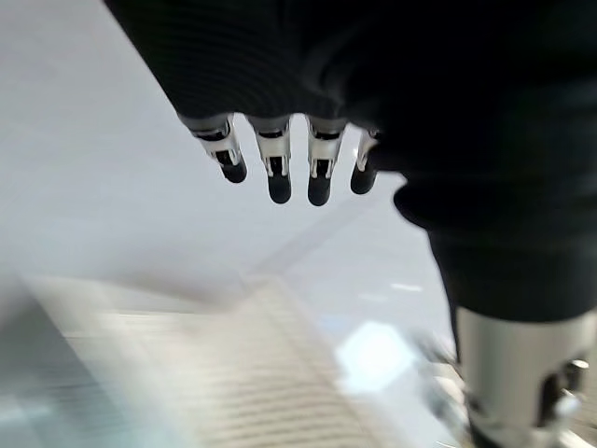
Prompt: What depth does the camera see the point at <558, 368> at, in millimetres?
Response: approximately 96 mm

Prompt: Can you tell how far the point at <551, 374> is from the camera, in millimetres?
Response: approximately 101 mm

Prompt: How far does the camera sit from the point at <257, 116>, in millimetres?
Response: approximately 85 mm

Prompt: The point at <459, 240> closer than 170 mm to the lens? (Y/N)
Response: Y

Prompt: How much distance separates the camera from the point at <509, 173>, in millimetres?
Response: approximately 53 mm

